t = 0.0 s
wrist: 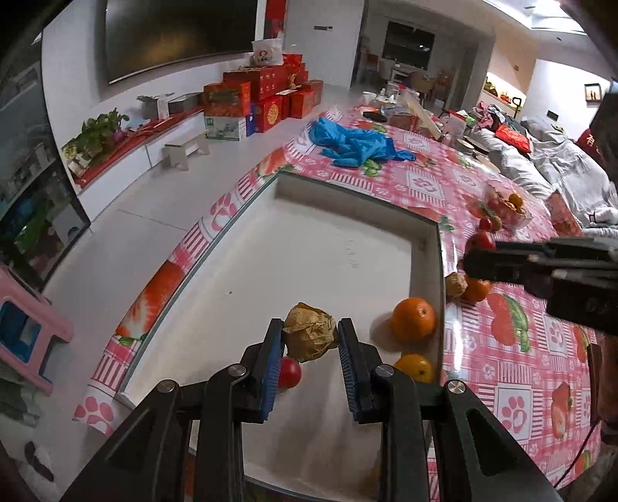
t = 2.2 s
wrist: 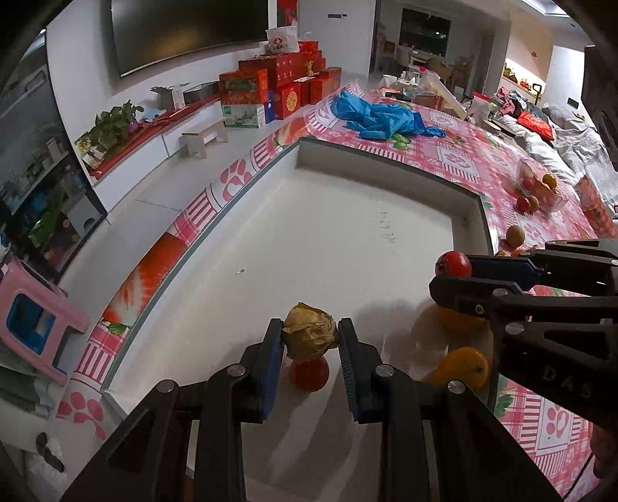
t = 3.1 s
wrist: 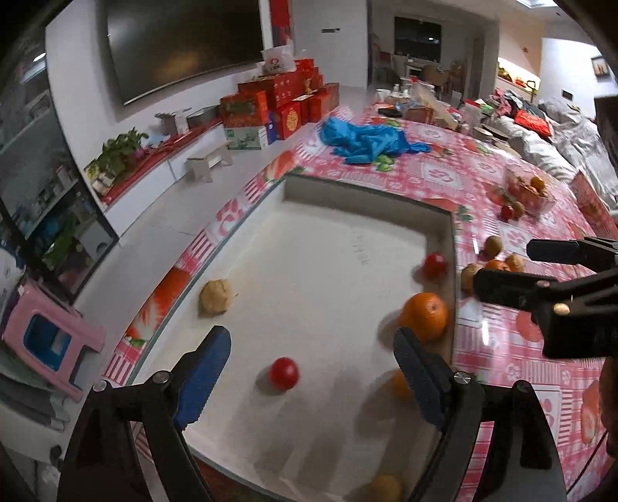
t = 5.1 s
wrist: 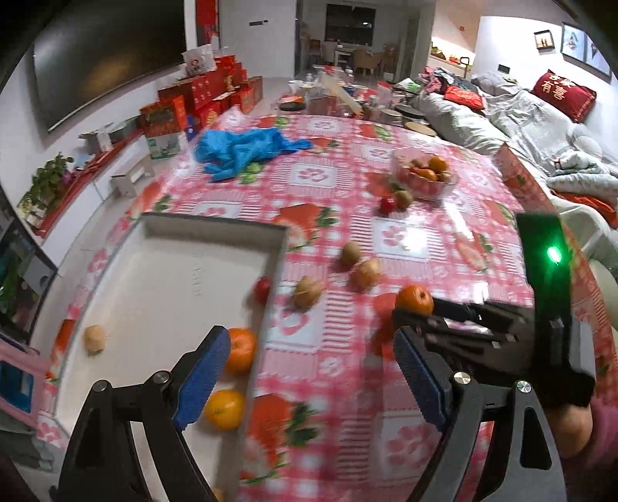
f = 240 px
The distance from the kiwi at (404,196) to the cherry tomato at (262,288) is 23.9 cm.
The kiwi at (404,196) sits 31.9 cm from the camera.
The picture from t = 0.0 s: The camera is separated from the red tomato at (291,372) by 15.1 cm.
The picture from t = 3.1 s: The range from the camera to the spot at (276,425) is 13.9 cm.
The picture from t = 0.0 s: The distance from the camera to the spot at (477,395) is 16.3 cm.
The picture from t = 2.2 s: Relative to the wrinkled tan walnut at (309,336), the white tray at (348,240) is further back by 9.3 cm.
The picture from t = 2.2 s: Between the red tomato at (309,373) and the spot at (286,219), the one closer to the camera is the red tomato at (309,373).
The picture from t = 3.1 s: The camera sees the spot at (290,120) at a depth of 180.2 cm.
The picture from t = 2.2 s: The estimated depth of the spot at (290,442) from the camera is 10.7 cm.
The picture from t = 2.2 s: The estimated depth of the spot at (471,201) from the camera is 20.8 cm.
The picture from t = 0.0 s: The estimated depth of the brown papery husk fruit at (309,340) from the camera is 10.2 cm.
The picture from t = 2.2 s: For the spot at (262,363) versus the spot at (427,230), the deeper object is the spot at (427,230).
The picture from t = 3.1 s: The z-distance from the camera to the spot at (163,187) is 128.6 cm.
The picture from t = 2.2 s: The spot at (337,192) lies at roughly 23.3 cm from the camera.
